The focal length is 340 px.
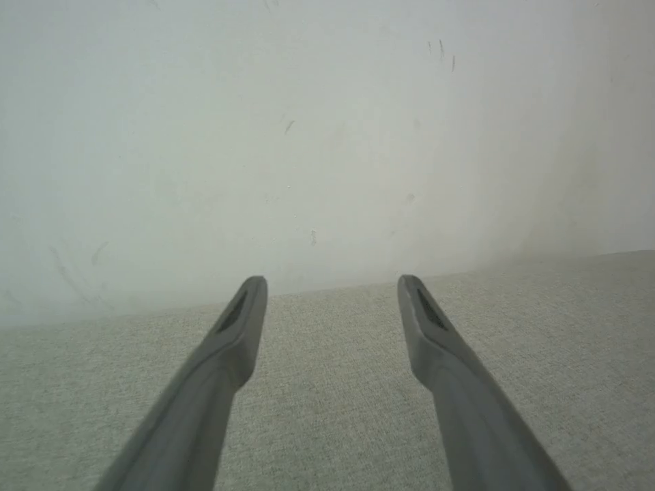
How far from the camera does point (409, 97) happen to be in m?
0.367

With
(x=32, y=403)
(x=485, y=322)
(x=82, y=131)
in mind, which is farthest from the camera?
(x=82, y=131)

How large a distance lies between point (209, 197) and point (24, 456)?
0.249 m

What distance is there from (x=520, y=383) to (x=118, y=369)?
0.247m

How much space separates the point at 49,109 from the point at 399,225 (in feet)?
1.230

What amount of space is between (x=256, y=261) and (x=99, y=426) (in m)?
0.242

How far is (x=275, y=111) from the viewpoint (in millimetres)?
337

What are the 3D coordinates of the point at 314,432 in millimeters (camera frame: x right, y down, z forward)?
(-7, 93, 170)

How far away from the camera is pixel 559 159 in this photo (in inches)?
18.27

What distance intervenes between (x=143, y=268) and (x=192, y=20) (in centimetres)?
24.8

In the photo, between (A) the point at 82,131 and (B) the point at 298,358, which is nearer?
(B) the point at 298,358

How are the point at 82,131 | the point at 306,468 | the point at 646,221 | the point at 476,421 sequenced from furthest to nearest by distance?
the point at 646,221, the point at 82,131, the point at 306,468, the point at 476,421

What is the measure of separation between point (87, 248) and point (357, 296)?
0.903ft

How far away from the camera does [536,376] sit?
20.2 cm

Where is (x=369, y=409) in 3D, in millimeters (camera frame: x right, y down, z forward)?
(23, 88, 183)

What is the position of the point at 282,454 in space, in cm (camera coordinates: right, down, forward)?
(-2.1, 9.7, 16.0)

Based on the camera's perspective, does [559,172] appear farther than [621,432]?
Yes

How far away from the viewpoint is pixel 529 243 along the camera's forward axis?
52.0 centimetres

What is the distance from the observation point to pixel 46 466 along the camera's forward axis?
0.508ft

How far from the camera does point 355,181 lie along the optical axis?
39.4 cm

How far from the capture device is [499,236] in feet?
1.627

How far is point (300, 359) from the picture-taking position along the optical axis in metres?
0.221

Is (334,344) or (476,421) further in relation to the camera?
(334,344)
